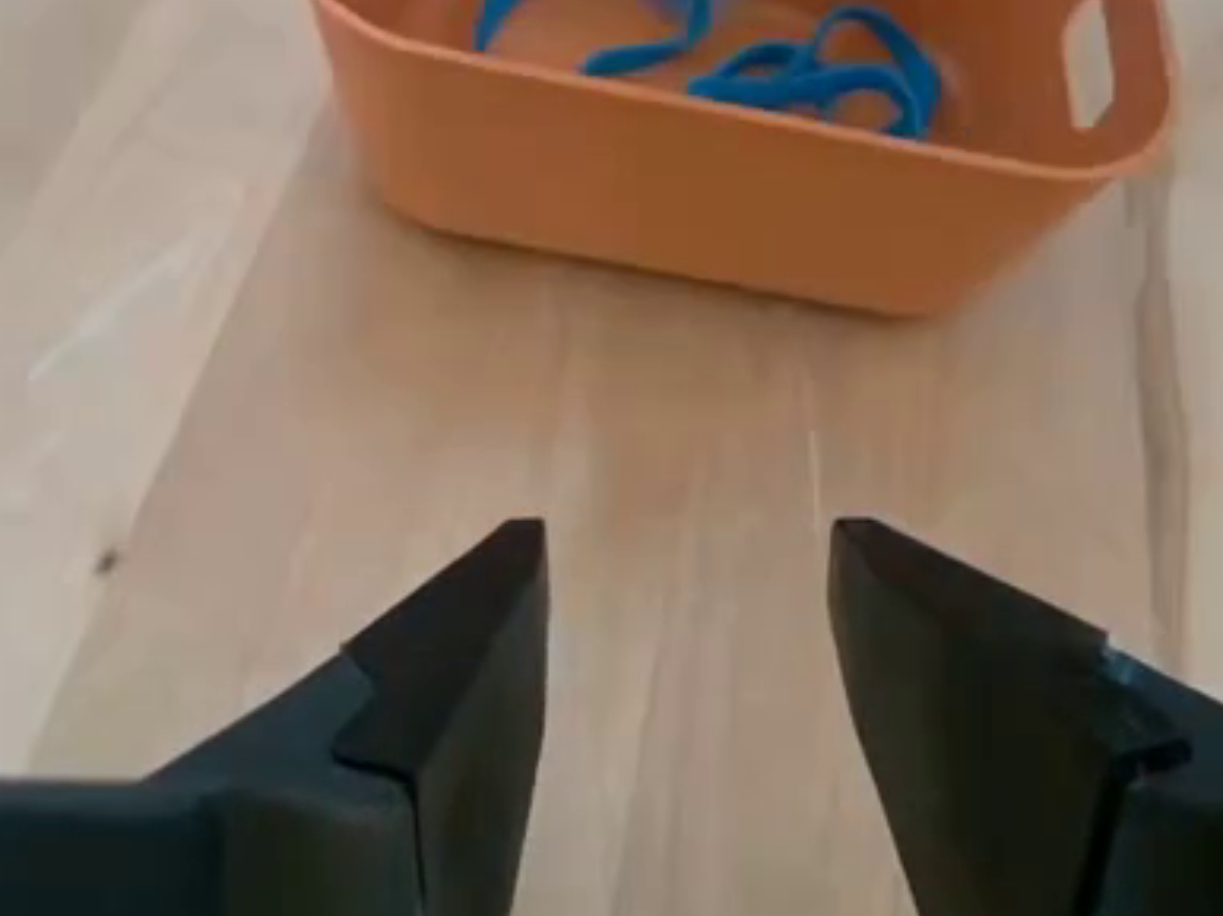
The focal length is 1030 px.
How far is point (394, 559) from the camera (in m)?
0.18
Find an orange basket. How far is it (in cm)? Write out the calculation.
Location: (540, 156)
Opposite edges: (331, 68), (1167, 68)
Size in the image = 1167 − 331 = 836 px
Actual size ≈ 14.6 cm
Depth = focal length × actual size ÷ size in the image = 1030 × 14.6 ÷ 836 = 18.0 cm
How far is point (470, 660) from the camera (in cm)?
7.2
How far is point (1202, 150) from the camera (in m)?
0.26
